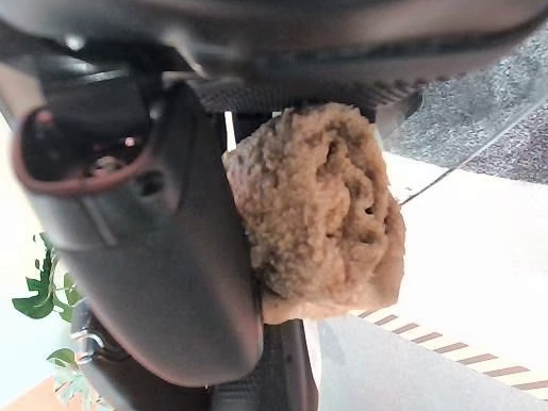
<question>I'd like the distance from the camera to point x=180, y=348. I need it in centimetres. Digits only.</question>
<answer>8.0</answer>
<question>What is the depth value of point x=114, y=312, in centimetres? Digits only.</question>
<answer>7.0</answer>
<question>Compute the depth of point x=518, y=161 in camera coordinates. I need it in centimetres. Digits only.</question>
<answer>53.8</answer>
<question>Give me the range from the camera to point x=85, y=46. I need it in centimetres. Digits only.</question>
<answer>4.9</answer>
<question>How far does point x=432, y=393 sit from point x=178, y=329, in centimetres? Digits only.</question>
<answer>111.3</answer>
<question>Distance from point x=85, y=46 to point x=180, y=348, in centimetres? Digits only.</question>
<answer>6.7</answer>
